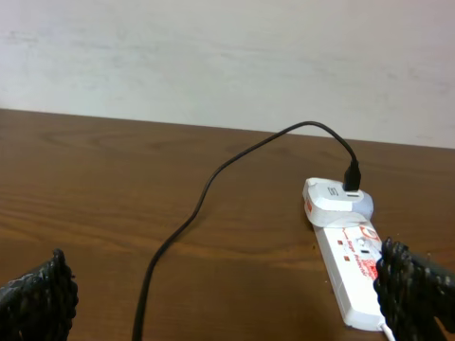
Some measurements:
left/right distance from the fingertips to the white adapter right by 0.126 meters
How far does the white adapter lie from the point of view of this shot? 0.325 meters
